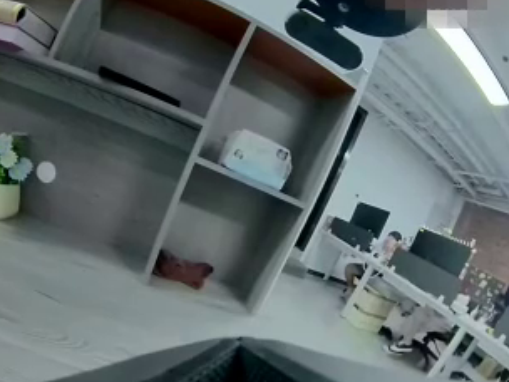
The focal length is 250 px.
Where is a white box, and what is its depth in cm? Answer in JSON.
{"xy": [257, 156], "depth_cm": 49.0}
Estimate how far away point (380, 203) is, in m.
3.911
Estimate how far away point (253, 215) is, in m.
0.612
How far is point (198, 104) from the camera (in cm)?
51.7
